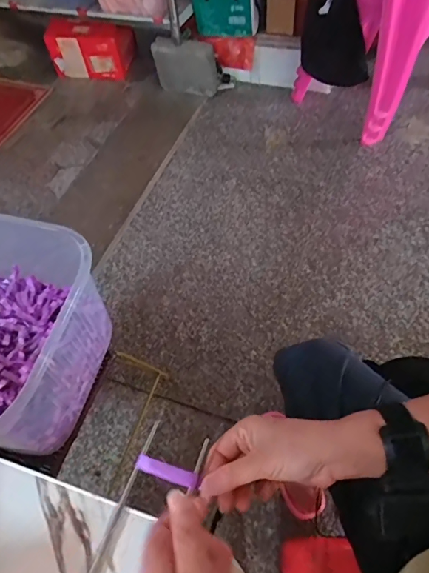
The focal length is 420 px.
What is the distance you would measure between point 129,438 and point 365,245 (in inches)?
37.17

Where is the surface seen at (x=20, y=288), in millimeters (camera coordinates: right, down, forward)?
(-379, 4, 836)

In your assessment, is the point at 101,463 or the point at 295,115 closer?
the point at 101,463

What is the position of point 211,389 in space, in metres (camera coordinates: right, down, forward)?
(-0.007, 0.282, 1.157)

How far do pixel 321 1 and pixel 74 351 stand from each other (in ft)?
5.12

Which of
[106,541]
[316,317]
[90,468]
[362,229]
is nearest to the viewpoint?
[106,541]

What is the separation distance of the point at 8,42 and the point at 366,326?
235.1cm

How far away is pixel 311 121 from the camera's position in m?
1.88

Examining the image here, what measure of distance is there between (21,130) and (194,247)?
1.13m

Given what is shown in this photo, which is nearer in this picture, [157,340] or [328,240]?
[157,340]

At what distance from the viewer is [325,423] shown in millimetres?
340

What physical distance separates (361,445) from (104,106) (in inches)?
80.06

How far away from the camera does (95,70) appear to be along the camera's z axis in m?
2.15

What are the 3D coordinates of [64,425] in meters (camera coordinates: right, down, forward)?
(-0.258, 0.239, 0.729)

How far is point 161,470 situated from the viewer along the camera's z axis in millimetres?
340

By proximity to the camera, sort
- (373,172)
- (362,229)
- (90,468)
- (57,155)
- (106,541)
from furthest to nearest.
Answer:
(57,155), (373,172), (362,229), (90,468), (106,541)

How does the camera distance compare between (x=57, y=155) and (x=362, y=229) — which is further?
(x=57, y=155)

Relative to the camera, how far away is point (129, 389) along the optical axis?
1.18 metres

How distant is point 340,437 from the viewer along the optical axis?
33.2 centimetres

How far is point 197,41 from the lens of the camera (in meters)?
1.90

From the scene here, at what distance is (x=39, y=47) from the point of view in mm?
2298

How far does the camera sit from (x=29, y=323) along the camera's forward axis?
2.532 ft

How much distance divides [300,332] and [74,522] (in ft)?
3.18
